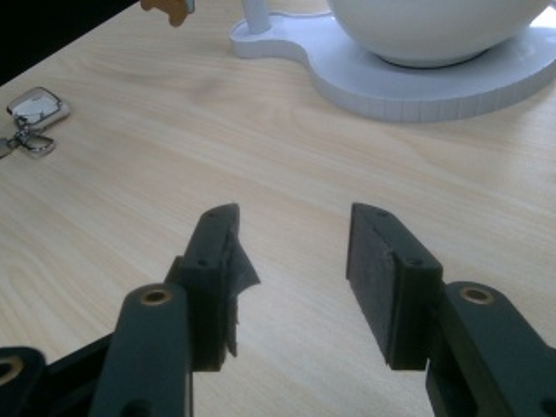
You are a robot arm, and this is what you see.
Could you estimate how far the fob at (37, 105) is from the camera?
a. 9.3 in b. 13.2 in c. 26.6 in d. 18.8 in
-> b
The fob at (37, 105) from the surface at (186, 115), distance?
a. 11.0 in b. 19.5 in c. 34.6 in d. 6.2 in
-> d
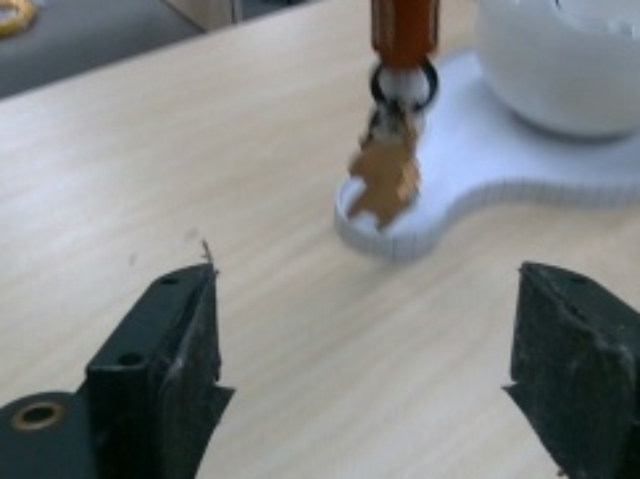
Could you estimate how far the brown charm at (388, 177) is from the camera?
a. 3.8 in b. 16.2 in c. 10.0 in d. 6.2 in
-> c
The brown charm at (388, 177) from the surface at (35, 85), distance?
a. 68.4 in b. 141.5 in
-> a
